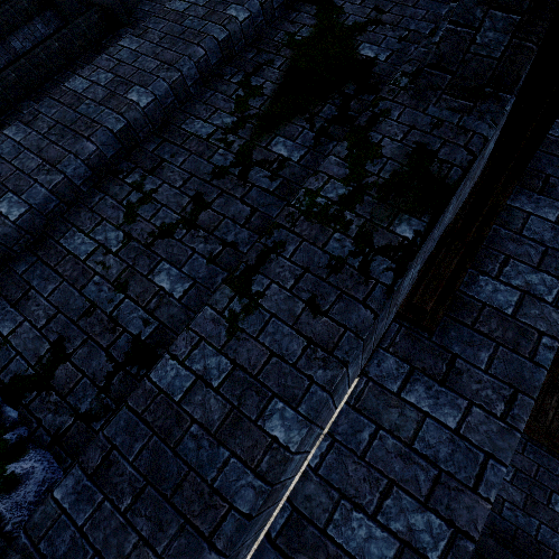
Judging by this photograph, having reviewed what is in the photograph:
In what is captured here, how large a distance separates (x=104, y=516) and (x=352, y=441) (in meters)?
1.34

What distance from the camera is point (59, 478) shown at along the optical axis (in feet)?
7.77

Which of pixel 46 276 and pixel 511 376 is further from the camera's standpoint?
pixel 46 276

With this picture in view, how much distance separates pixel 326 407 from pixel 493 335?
3.51ft

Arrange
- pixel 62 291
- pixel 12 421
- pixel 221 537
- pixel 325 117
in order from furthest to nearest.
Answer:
1. pixel 325 117
2. pixel 62 291
3. pixel 12 421
4. pixel 221 537

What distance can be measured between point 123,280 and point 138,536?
5.67 feet

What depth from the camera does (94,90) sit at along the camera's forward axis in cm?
364

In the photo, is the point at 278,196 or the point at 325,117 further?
the point at 325,117

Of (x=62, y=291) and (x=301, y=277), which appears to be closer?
(x=301, y=277)

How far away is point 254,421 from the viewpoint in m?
2.04

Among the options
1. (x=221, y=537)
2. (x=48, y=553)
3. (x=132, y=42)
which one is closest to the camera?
(x=221, y=537)

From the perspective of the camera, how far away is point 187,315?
2.73 meters

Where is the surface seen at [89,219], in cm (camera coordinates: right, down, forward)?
(-167, -54, 331)

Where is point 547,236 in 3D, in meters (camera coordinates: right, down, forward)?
(1.71, -0.27, 2.14)

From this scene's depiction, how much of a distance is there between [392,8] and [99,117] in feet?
11.1

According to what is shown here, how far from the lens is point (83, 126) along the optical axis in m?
3.42

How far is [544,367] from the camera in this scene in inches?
72.7

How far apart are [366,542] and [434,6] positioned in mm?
4931

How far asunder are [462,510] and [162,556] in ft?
4.82

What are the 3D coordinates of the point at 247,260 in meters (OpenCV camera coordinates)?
(-0.21, -0.13, 2.49)

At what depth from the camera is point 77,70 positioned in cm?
436

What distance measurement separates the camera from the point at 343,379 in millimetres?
2242

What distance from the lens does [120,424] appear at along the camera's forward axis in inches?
86.2
